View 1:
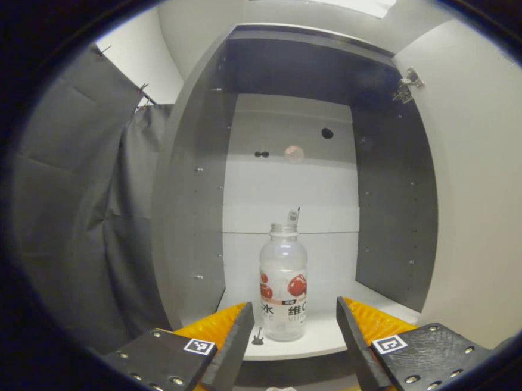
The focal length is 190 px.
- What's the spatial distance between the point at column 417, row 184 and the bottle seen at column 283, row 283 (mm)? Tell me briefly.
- Best guess: 320 millimetres.
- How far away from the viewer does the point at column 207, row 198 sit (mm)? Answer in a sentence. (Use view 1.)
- It's about 354 millimetres away.
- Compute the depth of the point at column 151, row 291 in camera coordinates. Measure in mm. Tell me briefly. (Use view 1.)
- Roughly 741 millimetres from the viewpoint.
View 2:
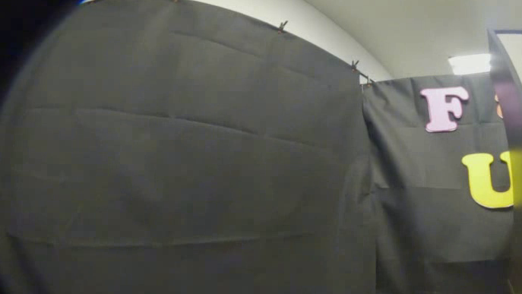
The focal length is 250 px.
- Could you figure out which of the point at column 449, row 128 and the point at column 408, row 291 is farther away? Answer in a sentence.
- The point at column 449, row 128 lies farther out.
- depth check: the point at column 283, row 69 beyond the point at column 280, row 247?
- yes
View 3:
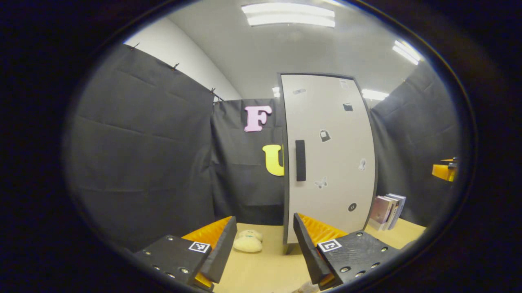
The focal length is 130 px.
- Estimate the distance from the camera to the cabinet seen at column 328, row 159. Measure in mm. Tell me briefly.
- Depth: 519 millimetres.
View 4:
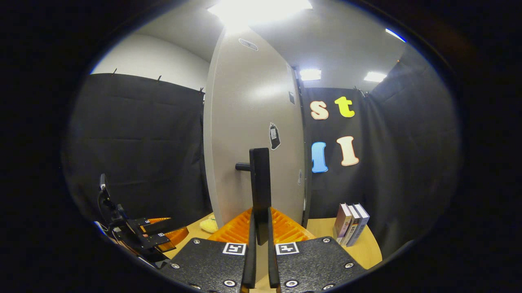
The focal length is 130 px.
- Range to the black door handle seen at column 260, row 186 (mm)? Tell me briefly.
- Approximately 129 millimetres.
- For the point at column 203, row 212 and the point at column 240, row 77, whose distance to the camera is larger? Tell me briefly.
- The point at column 203, row 212.
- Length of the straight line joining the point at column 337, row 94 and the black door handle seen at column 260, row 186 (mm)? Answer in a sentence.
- That's roughly 1405 millimetres.
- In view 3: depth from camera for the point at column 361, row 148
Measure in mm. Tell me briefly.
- About 496 millimetres from the camera.
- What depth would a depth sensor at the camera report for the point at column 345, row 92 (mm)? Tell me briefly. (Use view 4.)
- Depth: 1055 millimetres.
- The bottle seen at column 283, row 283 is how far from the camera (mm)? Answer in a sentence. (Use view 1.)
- The bottle seen at column 283, row 283 sits about 231 millimetres away.
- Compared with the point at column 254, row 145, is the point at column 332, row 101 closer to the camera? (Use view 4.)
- no
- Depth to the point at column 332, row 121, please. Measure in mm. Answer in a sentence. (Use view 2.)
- It's 1410 millimetres away.
